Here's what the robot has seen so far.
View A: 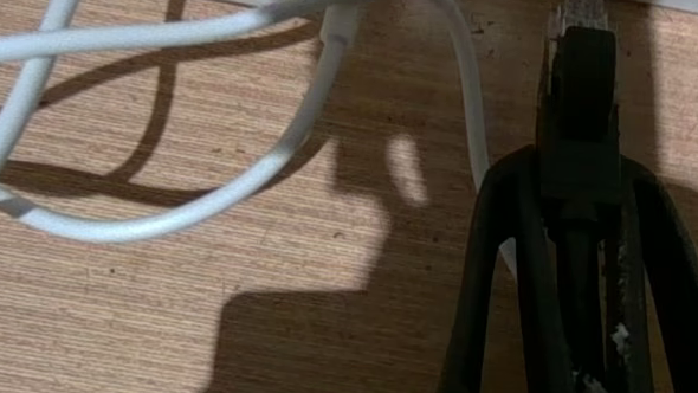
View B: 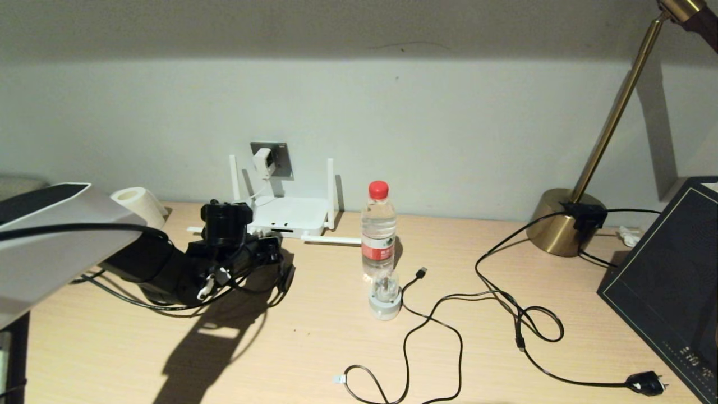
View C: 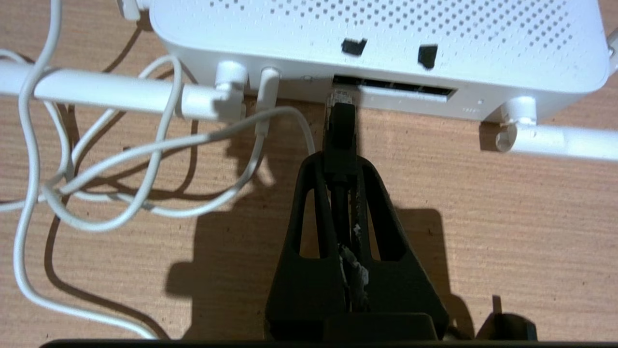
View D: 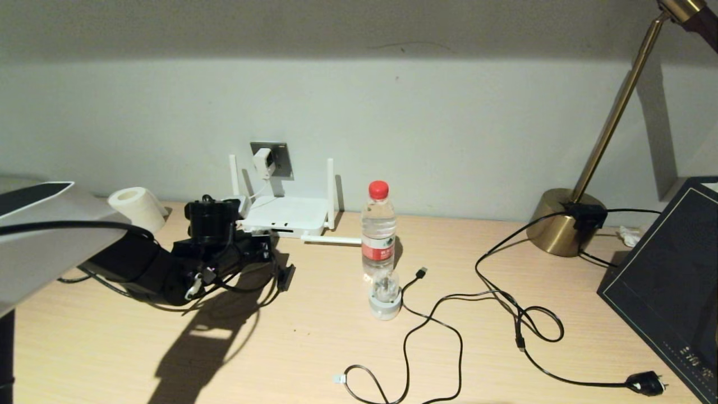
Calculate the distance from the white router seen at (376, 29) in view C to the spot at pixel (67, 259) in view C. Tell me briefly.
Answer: Approximately 6.3 in.
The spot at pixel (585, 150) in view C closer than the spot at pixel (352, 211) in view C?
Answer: nope
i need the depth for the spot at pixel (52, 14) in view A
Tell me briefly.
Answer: Roughly 4.2 in from the viewpoint.
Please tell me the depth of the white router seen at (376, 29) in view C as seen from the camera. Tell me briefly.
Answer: Approximately 5.0 in.
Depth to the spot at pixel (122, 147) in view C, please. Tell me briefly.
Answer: 5.7 in or so.
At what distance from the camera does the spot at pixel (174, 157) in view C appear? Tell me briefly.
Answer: Looks like 5.7 in.
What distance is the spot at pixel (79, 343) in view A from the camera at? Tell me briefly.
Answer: 5.3 in, roughly.
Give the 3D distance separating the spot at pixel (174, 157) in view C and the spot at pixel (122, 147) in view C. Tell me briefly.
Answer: I get 1.0 in.
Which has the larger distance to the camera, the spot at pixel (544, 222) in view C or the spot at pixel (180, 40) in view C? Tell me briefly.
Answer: The spot at pixel (544, 222) in view C is the more distant one.
